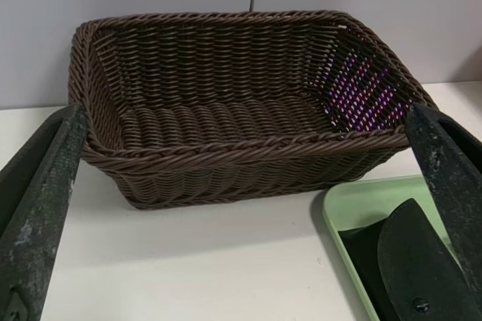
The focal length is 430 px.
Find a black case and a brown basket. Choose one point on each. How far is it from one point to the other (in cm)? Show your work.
Black case: pixel (418, 276), depth ~ 30.8 cm
Brown basket: pixel (237, 104), depth ~ 48.7 cm
Gap across the image ~ 17.9 cm
Depth gap = 48.7 - 30.8 = 17.9 cm
Total distance = sqrt(gap across the image**2 + depth gap**2) = sqrt(17.9**2 + 17.9**2) = 25.3 cm
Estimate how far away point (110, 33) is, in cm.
42.1
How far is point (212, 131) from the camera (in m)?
0.449
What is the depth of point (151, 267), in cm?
34.0
